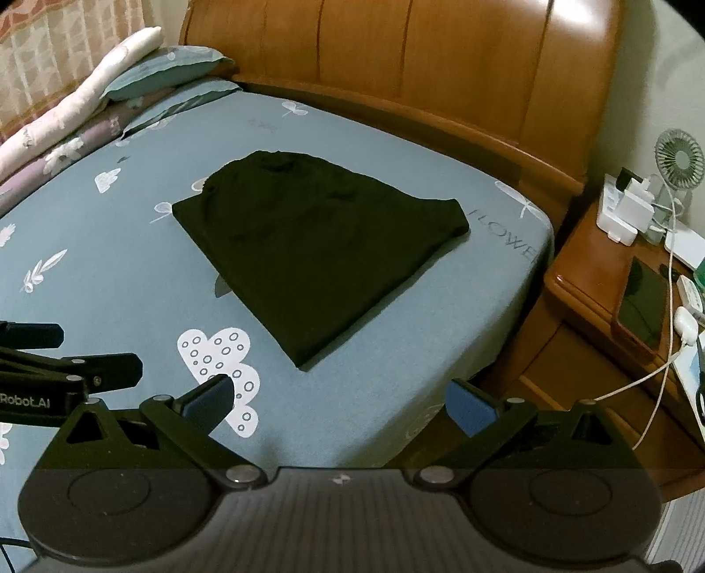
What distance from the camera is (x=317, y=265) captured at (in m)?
0.331

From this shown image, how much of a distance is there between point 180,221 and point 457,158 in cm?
47.2

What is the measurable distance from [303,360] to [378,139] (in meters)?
0.481

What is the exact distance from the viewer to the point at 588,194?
1.460 feet

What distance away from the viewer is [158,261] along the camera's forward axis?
0.382 meters

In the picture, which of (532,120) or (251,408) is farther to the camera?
(532,120)

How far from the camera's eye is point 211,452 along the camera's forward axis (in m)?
0.062

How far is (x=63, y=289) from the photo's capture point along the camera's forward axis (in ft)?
1.173

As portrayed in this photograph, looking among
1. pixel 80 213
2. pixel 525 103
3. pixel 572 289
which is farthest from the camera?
pixel 80 213

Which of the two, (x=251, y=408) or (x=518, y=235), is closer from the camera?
(x=251, y=408)

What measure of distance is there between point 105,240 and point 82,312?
0.493ft

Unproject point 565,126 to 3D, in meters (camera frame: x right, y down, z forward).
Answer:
(0.322, -0.255, 0.339)

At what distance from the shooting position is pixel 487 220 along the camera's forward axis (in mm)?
410

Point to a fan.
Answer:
[679,159]

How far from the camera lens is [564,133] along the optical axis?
347mm

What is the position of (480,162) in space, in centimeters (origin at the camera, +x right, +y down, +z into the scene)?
(23.5, -24.0, 48.8)

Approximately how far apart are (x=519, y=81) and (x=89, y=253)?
2.357 feet

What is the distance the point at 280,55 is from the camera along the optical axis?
70.2 centimetres
